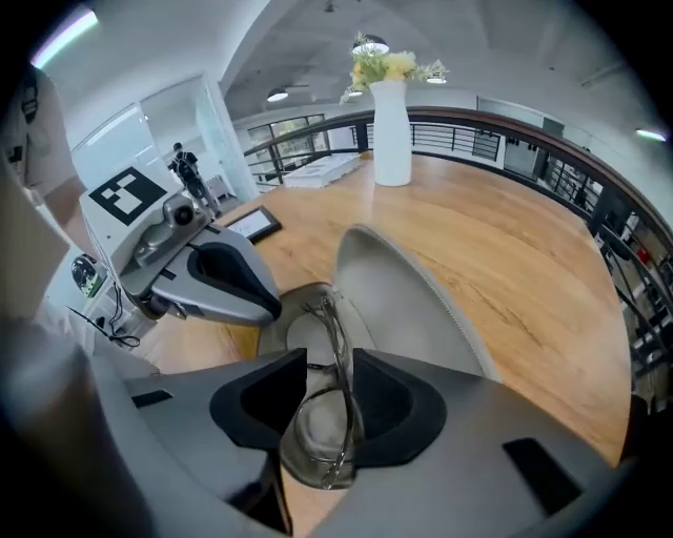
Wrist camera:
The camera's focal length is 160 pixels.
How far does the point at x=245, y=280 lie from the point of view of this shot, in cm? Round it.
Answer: Roughly 14 cm from the viewpoint.
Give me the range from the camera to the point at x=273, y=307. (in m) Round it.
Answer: I'd say 0.13 m.
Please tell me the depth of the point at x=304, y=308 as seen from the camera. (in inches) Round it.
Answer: 7 in, roughly.
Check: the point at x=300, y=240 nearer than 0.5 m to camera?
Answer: yes
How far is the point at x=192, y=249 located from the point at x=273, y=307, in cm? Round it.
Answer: About 10 cm apart.
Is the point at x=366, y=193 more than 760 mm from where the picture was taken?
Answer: no
